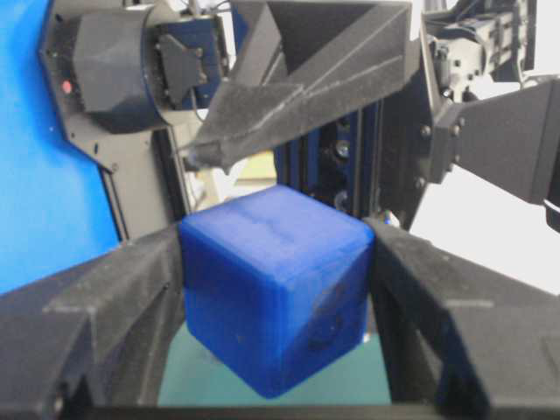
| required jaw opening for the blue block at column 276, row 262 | 5.0 centimeters. |
